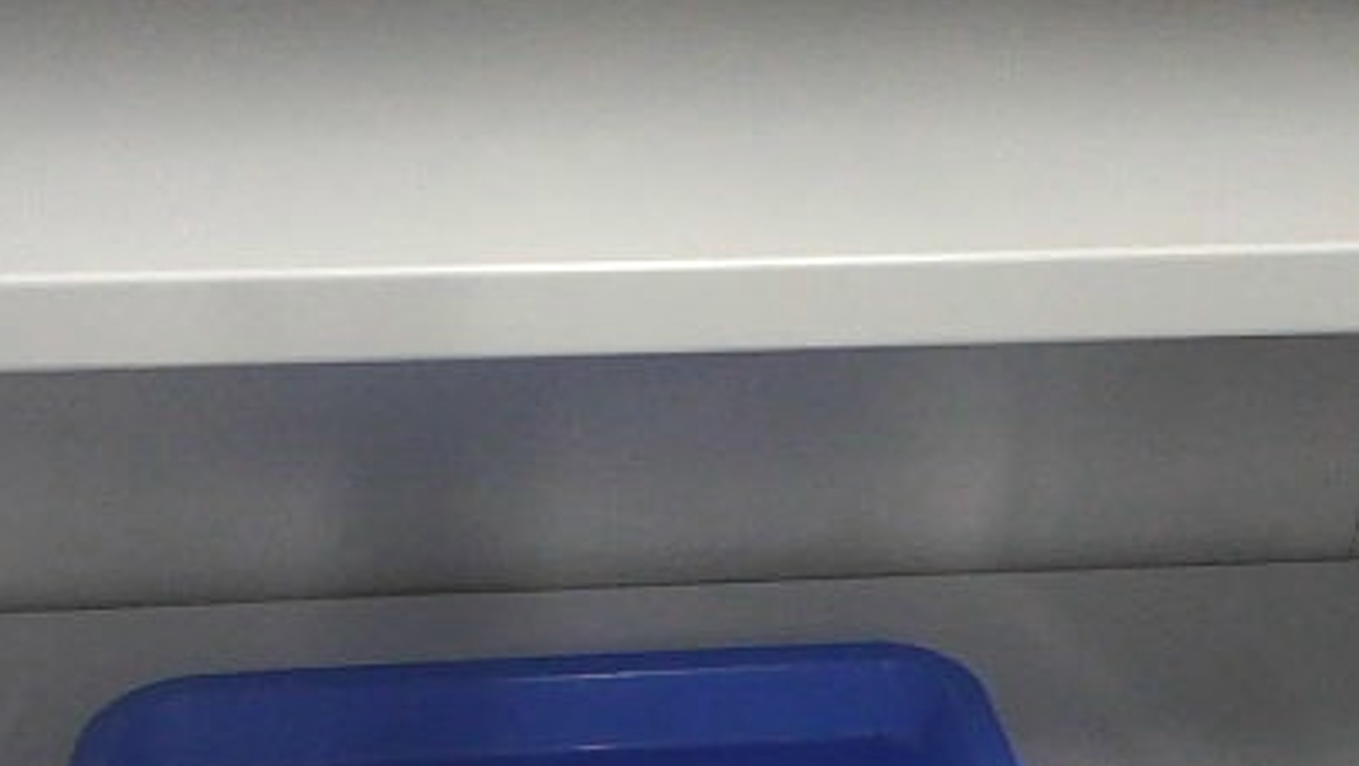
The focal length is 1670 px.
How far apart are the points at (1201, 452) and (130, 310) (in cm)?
56.4
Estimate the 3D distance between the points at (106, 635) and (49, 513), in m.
0.06
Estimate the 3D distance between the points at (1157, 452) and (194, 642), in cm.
43.5
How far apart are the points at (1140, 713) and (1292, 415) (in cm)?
17.9
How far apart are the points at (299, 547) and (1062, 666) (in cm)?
33.9
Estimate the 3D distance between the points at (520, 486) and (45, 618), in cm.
21.6
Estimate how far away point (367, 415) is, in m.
0.72
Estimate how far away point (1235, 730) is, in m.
0.66
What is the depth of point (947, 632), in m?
0.72
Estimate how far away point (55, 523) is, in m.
0.74
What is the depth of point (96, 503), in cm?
73.1
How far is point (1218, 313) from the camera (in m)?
0.34
